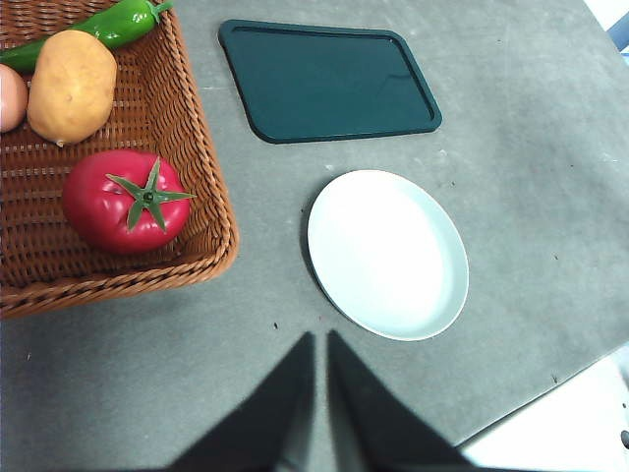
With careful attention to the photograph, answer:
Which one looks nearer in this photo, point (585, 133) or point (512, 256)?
point (512, 256)

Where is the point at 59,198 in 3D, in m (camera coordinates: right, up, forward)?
(-0.209, 0.031, 0.357)

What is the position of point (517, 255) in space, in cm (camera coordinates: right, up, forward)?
(24.2, -2.3, 55.5)

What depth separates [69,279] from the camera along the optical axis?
314 mm

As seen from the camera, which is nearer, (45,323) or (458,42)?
(45,323)

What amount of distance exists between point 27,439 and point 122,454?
6.1cm

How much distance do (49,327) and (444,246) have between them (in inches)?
15.06

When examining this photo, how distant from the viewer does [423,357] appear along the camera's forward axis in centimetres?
43.9

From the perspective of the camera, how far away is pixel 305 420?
9.9 centimetres

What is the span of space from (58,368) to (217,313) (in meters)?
0.12

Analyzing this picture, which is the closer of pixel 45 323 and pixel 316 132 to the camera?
pixel 45 323

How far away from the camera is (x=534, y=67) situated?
772mm

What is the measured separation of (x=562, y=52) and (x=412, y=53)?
383mm

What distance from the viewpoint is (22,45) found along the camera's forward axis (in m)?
0.37

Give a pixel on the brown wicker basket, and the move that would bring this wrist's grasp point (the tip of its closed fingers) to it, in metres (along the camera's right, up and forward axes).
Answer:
(200, 163), offset (-0.099, 0.089, 0.241)

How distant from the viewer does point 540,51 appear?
2.635 feet

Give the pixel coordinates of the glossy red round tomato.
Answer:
(126, 201)

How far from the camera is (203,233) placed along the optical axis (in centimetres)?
35.6

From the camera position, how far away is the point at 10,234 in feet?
1.09
